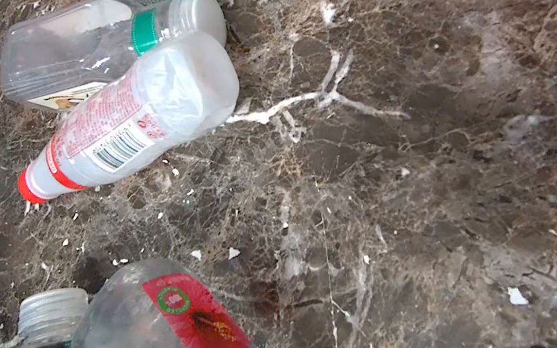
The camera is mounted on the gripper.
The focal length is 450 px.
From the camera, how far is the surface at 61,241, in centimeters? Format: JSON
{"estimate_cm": 35.9}
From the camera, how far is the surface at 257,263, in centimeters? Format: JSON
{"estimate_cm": 26.1}
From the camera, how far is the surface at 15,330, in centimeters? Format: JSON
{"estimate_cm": 37.5}
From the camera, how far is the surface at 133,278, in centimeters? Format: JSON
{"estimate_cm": 22.9}
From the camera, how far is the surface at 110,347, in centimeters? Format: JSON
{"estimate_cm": 21.9}
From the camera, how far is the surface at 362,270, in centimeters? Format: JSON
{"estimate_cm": 22.8}
